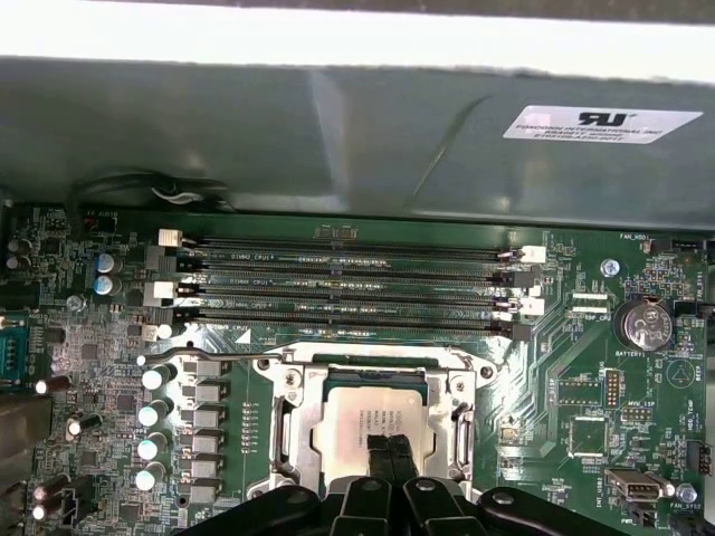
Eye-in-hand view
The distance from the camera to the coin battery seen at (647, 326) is 18.3 centimetres.
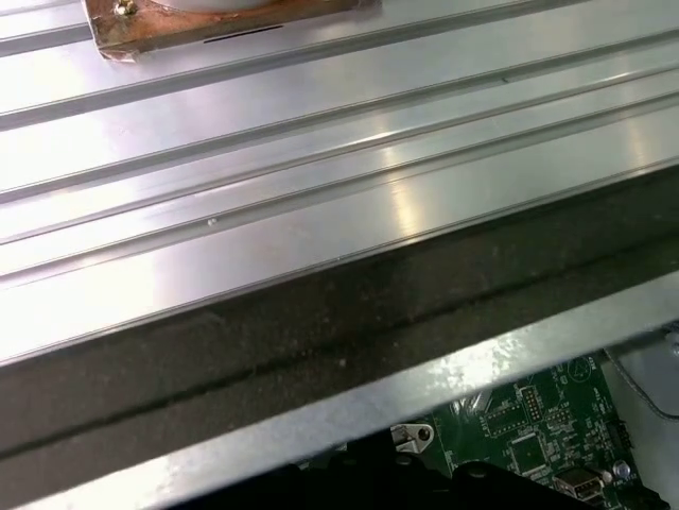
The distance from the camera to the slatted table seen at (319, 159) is 23.1 centimetres.
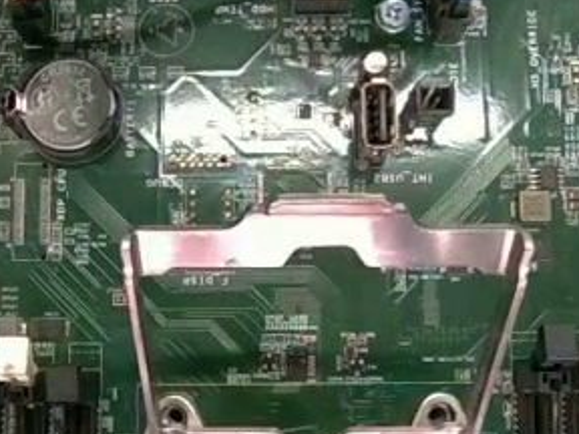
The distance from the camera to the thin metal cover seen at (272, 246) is 12.2 centimetres.
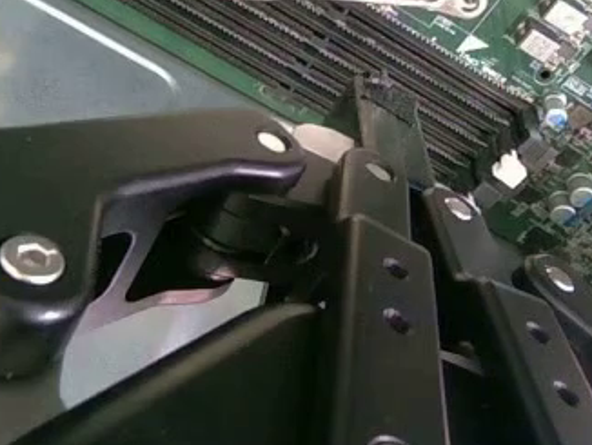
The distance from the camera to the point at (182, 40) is 21.1 centimetres.
